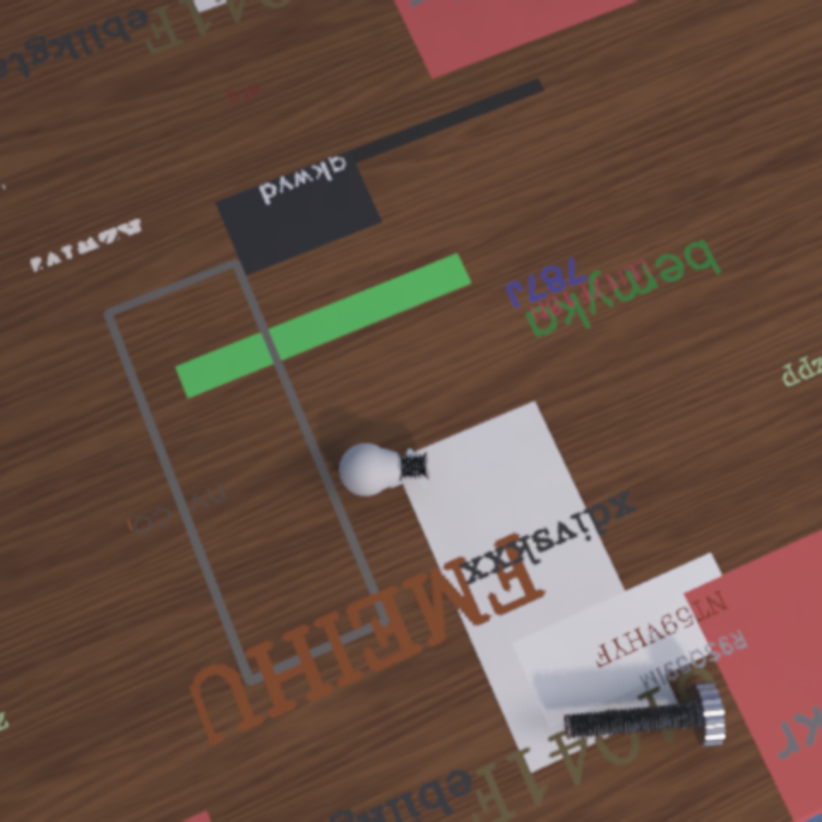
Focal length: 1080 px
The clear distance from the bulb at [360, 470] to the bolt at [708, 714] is 11 cm.
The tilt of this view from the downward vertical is 14°.
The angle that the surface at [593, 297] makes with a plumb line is 90°.
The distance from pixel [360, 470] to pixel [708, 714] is 16 cm.
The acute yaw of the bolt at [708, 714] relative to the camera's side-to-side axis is 5°.
